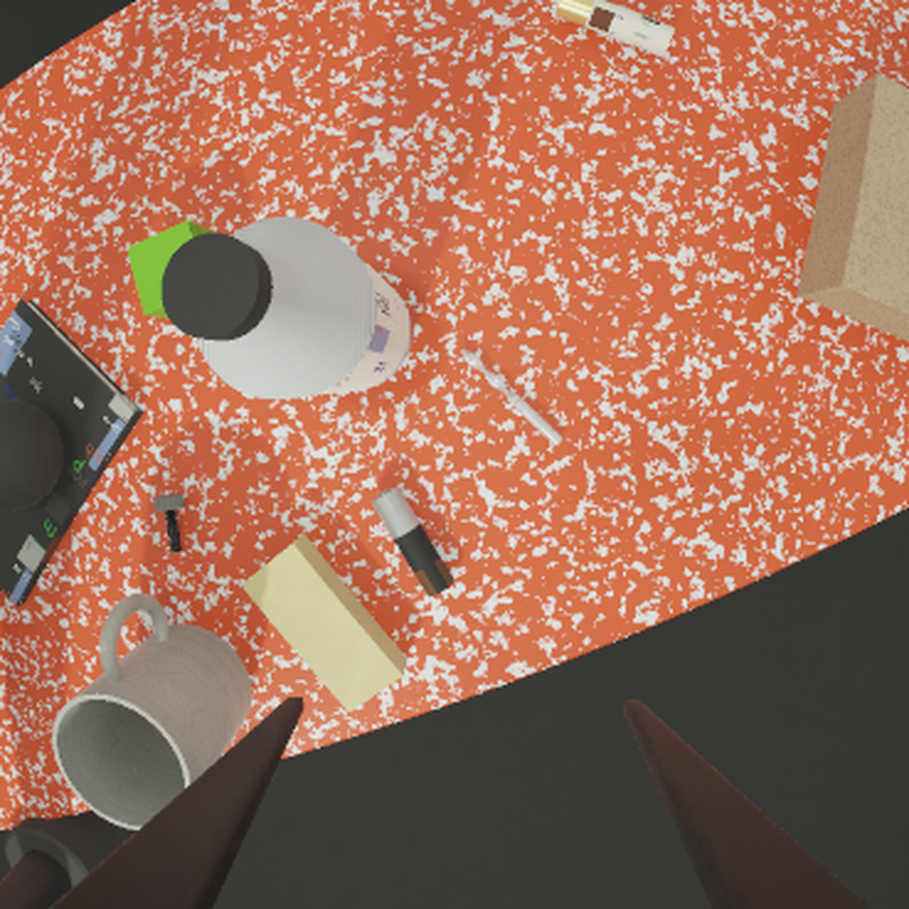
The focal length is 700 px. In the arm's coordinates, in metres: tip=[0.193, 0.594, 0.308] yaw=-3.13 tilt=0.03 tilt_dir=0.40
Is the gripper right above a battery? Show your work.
Battery: at (412, 540)
Where the gripper would land: (476, 517)
Offset right in the image ≈ -0.035 m
Offset up in the image ≈ -0.011 m
Image right, in the arm's axes = (cos(yaw), sin(yaw)) = (cos(-3.13), sin(-3.13)) = (-1.000, -0.012)
Image up, in the arm's axes = (-sin(yaw), cos(yaw)) = (0.012, -1.000)
Move = offset right × image right + offset up × image up = -0.035 × (-1.000, -0.012) + (-0.011) × (0.012, -1.000) = (0.035, 0.011) m
Goal = tip + move = (0.193, 0.594) + (0.035, 0.011) = (0.228, 0.605) m
Length of the move = √(0.035² + 0.011²) = 0.037 m
Lined up (within 0.02 m)? 0.037 ≥ 0.02, so no
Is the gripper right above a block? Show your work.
Block: at (326, 624)
Where the gripper would land: (476, 517)
Offset right in the image ≈ -0.086 m
Offset up in the image ≈ -0.060 m
Image right, in the arm's axes = (cos(yaw), sin(yaw)) = (cos(-3.13), sin(-3.13)) = (-1.000, -0.012)
Image up, in the arm's axes = (-sin(yaw), cos(yaw)) = (0.012, -1.000)
Move = offset right × image right + offset up × image up = -0.086 × (-1.000, -0.012) + (-0.060) × (0.012, -1.000) = (0.085, 0.061) m
Goal = tip + move = (0.193, 0.594) + (0.085, 0.061) = (0.278, 0.655) m
Length of the move = √(0.085² + 0.061²) = 0.105 m
Lined up (within 0.02 m)? 0.105 ≥ 0.02, so no
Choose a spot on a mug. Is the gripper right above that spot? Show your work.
Mug: at (171, 693)
Where the gripper would land: (476, 517)
Offset right in the image ≈ -0.162 m
Offset up in the image ≈ -0.084 m
Image right, in the arm's axes = (cos(yaw), sin(yaw)) = (cos(-3.13), sin(-3.13)) = (-1.000, -0.012)
Image up, in the arm's axes = (-sin(yaw), cos(yaw)) = (0.012, -1.000)
Move = offset right × image right + offset up × image up = -0.162 × (-1.000, -0.012) + (-0.084) × (0.012, -1.000) = (0.161, 0.086) m
Goal = tip + move = (0.193, 0.594) + (0.161, 0.086) = (0.354, 0.680) m
Length of the move = √(0.161² + 0.086²) = 0.183 m
Lined up (within 0.02 m)? 0.183 ≥ 0.02, so no
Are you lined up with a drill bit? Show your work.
Drill bit: at (513, 400)
Where the gripper would land: (476, 517)
Offset right in the image ≈ 0.021 m
Offset up in the image ≈ 0.068 m
Image right, in the arm's axes = (cos(yaw), sin(yaw)) = (cos(-3.13), sin(-3.13)) = (-1.000, -0.012)
Image up, in the arm's axes = (-sin(yaw), cos(yaw)) = (0.012, -1.000)
Move = offset right × image right + offset up × image up = 0.021 × (-1.000, -0.012) + 0.068 × (0.012, -1.000) = (-0.020, -0.068) m
Goal = tip + move = (0.193, 0.594) + (-0.020, -0.068) = (0.173, 0.526) m
Length of the move = √((-0.020)² + (-0.068)²) = 0.071 m
Lined up (within 0.02 m)? 0.071 ≥ 0.02, so no
